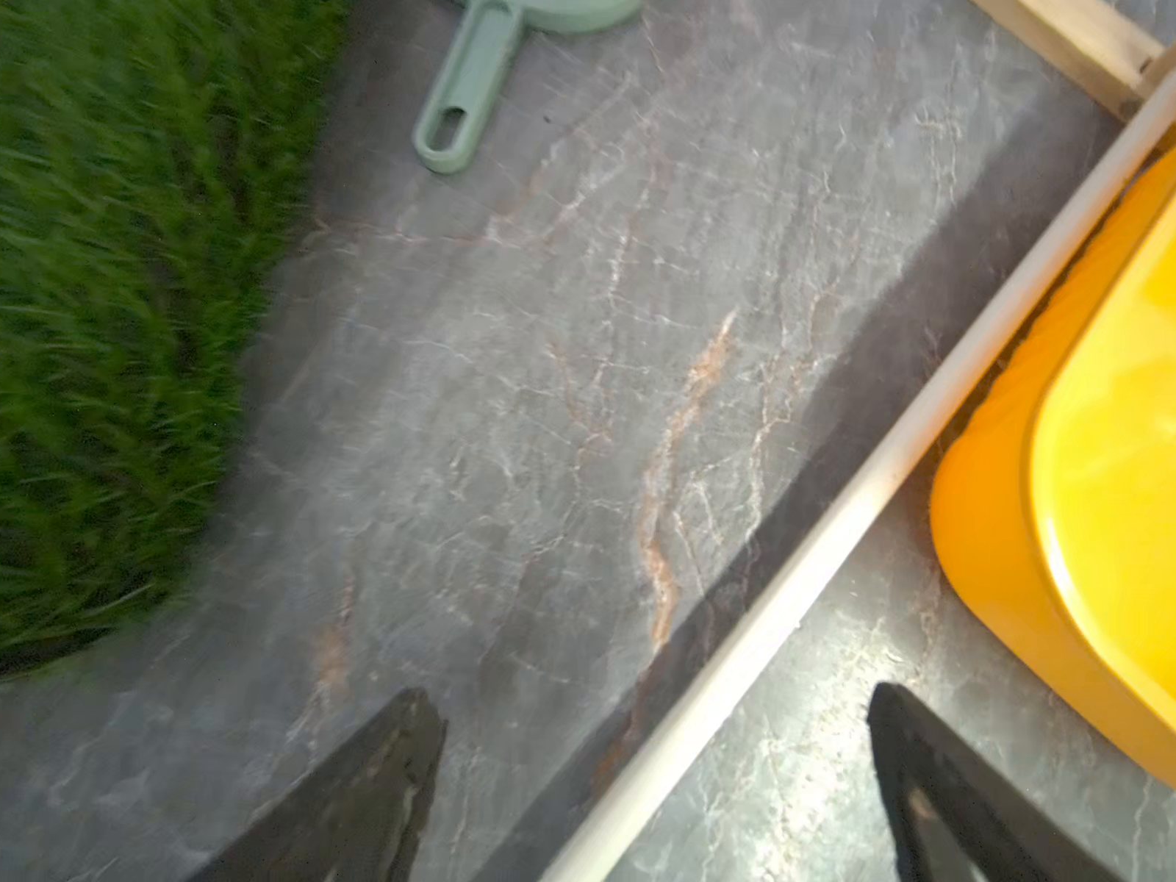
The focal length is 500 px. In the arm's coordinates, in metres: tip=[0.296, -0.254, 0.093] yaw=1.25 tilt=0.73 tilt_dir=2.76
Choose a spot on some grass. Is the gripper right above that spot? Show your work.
Grass: at (125, 120)
Spot straight below the gripper: (632, 654)
Gap right in the image ≈ -0.154 m
Gap up in the image ≈ 0.148 m
Image right, in the arm's axes = (cos(yaw), sin(yaw)) = (cos(1.25), sin(1.25)) = (0.315, 0.949)
Image up, in the arm's axes = (-sin(yaw), cos(yaw)) = (-0.949, 0.315)
Move = gap right * image right + gap up * image up = -0.154 * (0.315, 0.949) + 0.148 * (-0.949, 0.315) = (-0.189, -0.100) m
Goal = tip + move = (0.296, -0.254) + (-0.189, -0.100) = (0.107, -0.354) m
Distance to move = sqrt((-0.189)^2 + (-0.100)^2) = 0.214 m
Lined up (within 0.02 m)? 0.214 >= 0.02, so no
